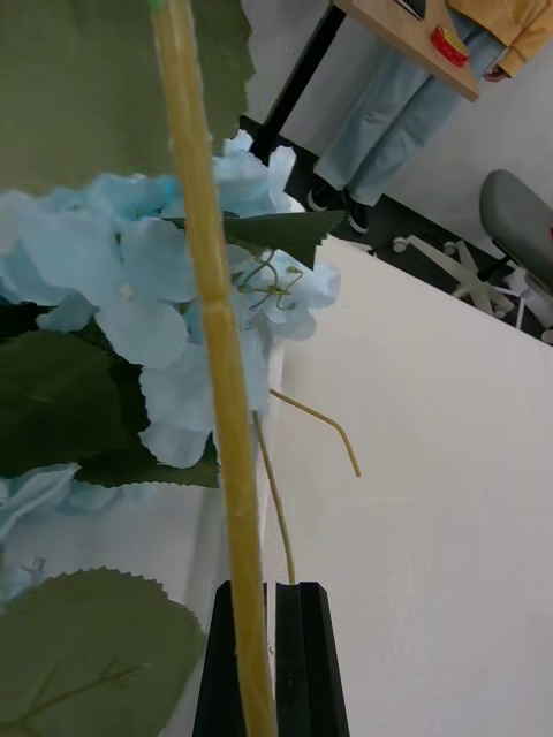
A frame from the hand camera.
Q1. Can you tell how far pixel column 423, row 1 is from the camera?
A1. about 962 millimetres

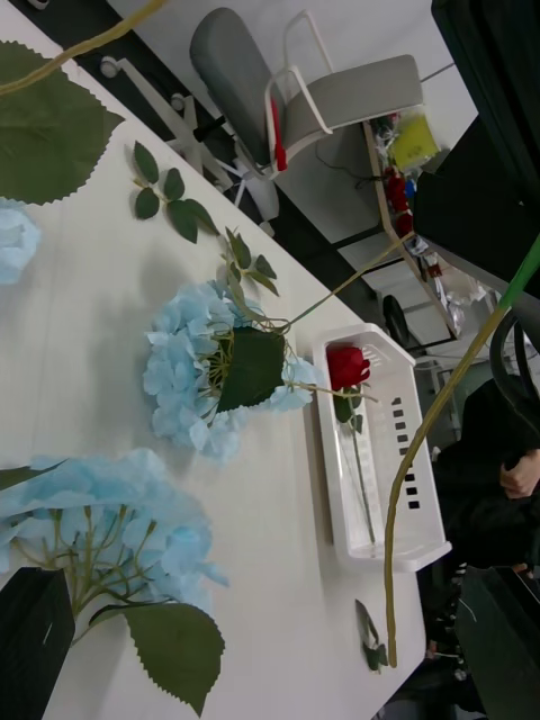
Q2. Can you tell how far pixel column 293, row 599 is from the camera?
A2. about 539 millimetres

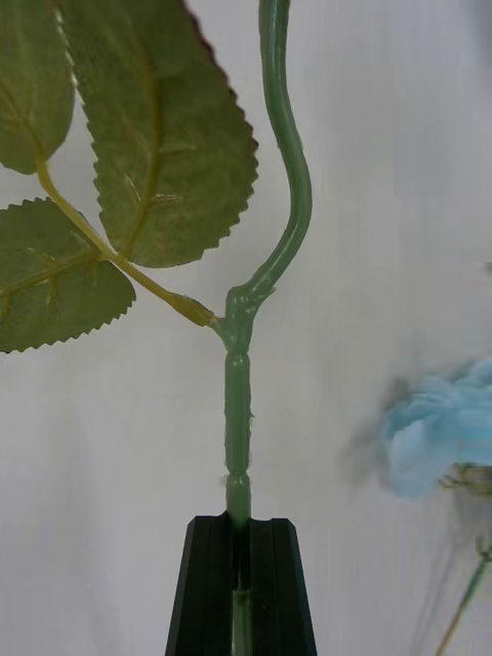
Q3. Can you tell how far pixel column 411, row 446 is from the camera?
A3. about 220 millimetres

